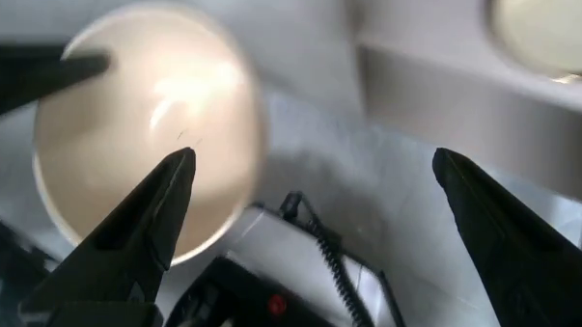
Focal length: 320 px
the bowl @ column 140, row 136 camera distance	20.6 cm
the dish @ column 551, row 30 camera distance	28.8 cm
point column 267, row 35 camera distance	40.7 cm
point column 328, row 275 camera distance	47.8 cm
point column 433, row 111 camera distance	57.0 cm
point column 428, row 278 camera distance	64.6 cm
